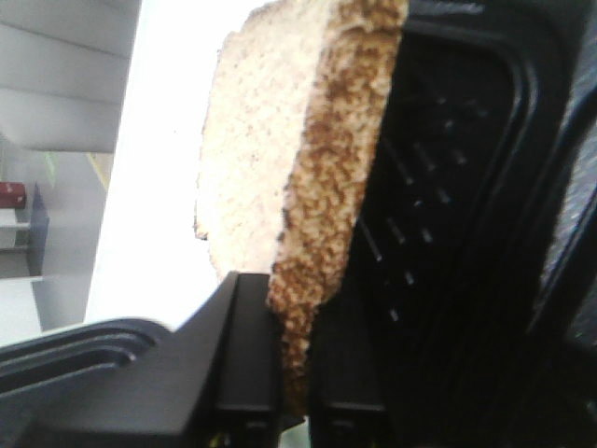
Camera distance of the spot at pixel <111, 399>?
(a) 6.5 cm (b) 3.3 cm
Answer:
(a) 6.5 cm
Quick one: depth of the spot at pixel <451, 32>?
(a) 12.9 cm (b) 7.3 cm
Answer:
(a) 12.9 cm
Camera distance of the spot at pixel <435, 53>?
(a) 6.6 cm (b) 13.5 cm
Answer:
(b) 13.5 cm
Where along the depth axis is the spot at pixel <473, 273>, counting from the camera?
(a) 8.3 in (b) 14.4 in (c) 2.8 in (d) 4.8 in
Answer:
(d) 4.8 in
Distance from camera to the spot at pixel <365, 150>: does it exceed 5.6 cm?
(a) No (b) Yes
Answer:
(b) Yes
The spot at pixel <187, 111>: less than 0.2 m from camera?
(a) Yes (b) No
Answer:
(b) No
